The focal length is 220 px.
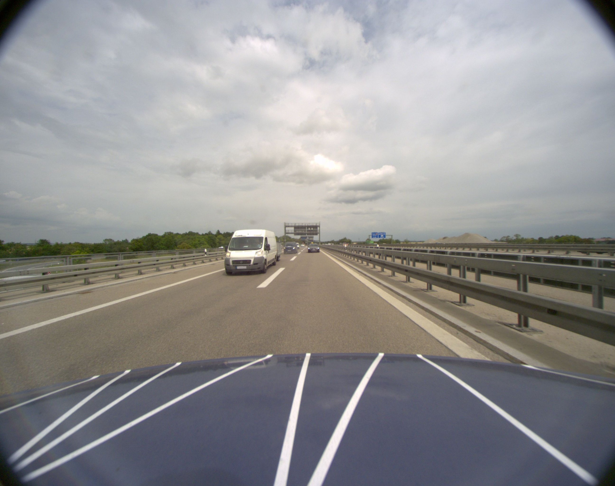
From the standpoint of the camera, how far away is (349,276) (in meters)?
10.5

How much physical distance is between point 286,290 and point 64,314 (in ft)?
19.3

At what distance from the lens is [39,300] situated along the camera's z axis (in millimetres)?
6790

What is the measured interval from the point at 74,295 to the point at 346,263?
13826mm

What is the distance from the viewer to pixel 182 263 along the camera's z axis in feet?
47.7

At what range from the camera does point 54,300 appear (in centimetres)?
685

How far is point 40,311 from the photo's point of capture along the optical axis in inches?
235

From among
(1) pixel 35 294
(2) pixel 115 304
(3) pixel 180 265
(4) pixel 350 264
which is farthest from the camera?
(3) pixel 180 265

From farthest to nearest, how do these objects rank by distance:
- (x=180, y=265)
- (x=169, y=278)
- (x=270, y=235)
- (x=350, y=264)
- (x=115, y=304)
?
(x=180, y=265) > (x=350, y=264) > (x=270, y=235) > (x=169, y=278) > (x=115, y=304)

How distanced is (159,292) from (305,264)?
10.0m

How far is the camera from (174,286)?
921 cm

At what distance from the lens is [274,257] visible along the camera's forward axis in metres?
14.4

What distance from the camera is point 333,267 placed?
1445cm

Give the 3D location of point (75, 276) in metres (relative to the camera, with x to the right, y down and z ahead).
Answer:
(-8.55, 1.14, 7.92)

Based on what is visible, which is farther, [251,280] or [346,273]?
[346,273]

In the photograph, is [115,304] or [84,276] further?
[84,276]

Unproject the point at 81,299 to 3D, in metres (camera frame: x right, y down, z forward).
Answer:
(-7.60, 1.80, 7.21)

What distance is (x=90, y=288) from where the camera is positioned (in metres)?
8.51

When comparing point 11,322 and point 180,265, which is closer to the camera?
point 11,322

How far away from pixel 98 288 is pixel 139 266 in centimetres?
278

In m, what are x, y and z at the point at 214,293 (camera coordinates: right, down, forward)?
(-3.23, 1.67, 7.44)

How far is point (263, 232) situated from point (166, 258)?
7.77 m

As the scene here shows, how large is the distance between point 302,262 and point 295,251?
1464 cm
